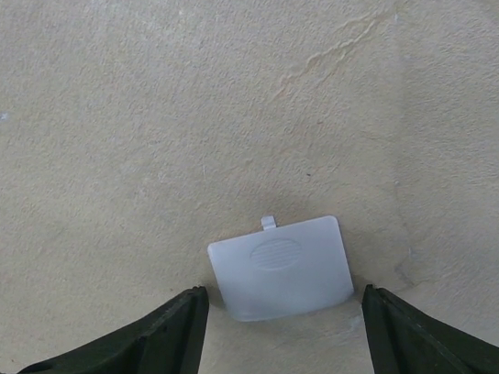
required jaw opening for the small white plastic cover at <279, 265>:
4.9 centimetres
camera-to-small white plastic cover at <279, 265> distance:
14.6 centimetres
